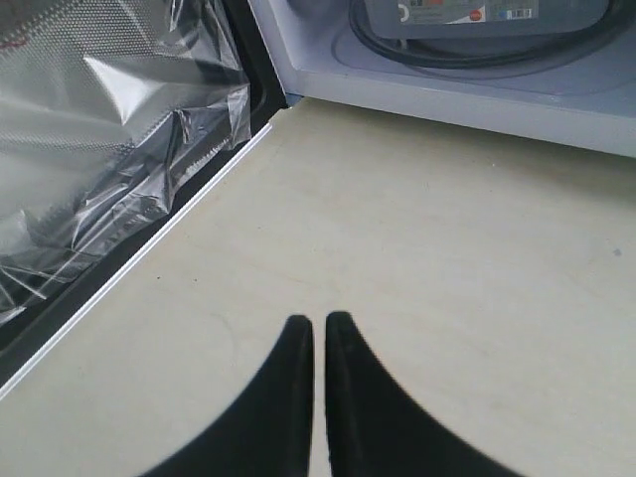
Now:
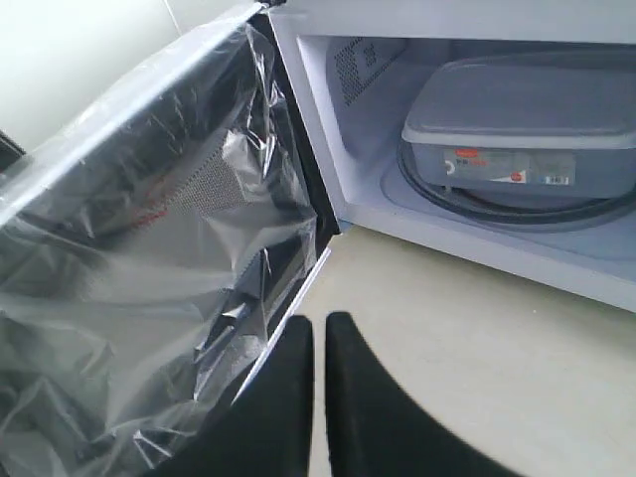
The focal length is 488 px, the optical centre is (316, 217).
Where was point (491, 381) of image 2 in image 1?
[446, 237]
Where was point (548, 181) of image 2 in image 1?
[509, 16]
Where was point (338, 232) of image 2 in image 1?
[285, 106]
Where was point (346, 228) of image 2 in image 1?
[296, 102]
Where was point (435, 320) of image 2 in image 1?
[390, 185]
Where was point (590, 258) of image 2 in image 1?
[554, 97]
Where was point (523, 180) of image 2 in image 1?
[482, 18]
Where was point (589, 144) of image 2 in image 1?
out of view
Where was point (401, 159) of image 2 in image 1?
[353, 16]
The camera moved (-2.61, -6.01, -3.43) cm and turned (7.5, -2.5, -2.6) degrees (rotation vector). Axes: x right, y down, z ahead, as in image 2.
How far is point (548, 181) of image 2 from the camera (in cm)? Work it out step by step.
Same point in image 1: (509, 16)
Lens distortion: small
Corrected for the turn = (509, 16) rotated by (-7.5, 2.5, 2.6) degrees = (533, 93)
Disparity in y = 93 - 181 = -88 px
Pixels from centre = 93 - 217 = -124 px
Depth = (focal length * move down - pixels from centre * move ahead) / disparity = (488 * (-6.01) - (-124) * (-3.43)) / (-88) = (-2932.88 - 425.32) / (-88) = -3358.2 / (-88) = 38.2 cm
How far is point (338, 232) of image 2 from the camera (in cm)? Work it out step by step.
Same point in image 1: (285, 106)
Lens distortion: small
Corrected for the turn = (285, 106) rotated by (-7.5, 2.5, 2.6) degrees = (310, 171)
Disparity in y = 171 - 232 = -61 px
Pixels from centre = 171 - 217 = -46 px
Depth = (focal length * move down - pixels from centre * move ahead) / disparity = (488 * (-6.01) - (-46) * (-3.43)) / (-61) = (-2932.88 - 157.78) / (-61) = -3090.66 / (-61) = 50.7 cm
